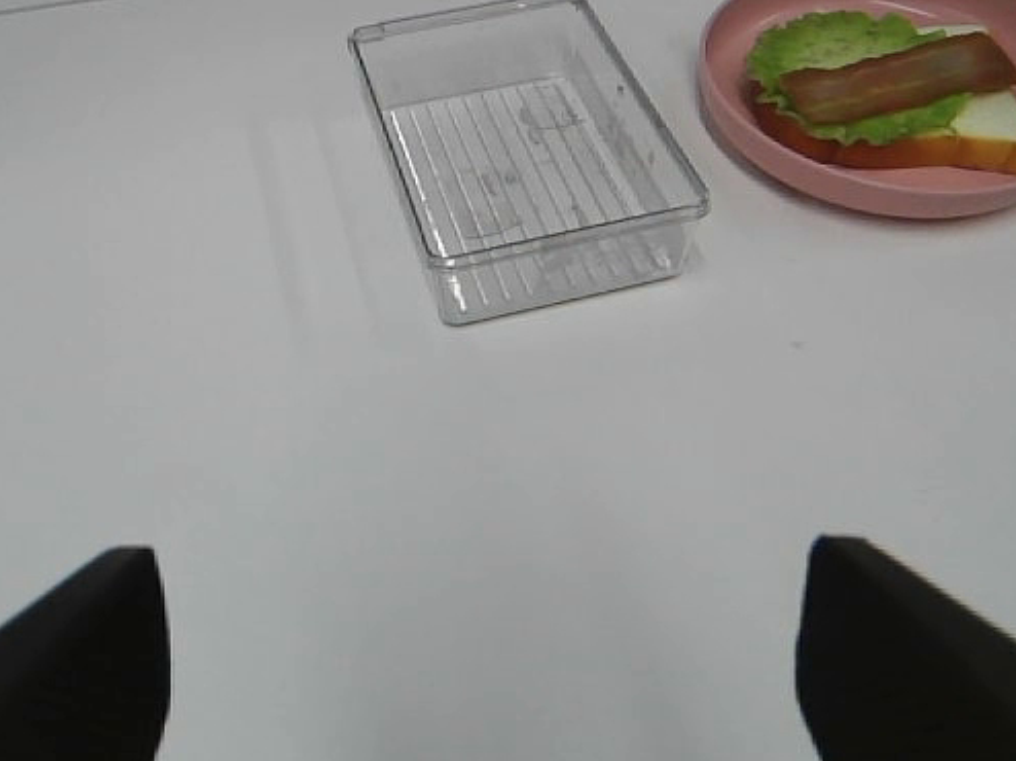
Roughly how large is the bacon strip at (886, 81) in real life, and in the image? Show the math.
Physical span ≈ 12.1 cm
Endpoints: (790, 102), (1007, 56)
Span in the image = √((1007 - 790)² + (102 - 56)²) = 222 px
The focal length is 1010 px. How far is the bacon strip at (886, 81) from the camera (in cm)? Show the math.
Distance from the camera = focal length · physical span / span in the image = 1010 · 12.1 / 222 = 55.0 cm
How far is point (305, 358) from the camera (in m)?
0.463
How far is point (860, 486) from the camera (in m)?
0.414
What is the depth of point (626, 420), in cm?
43.7
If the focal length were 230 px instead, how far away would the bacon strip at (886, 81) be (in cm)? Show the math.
Distance from the camera = focal length · physical span / span in the image = 230 · 12.1 / 222 = 12.5 cm
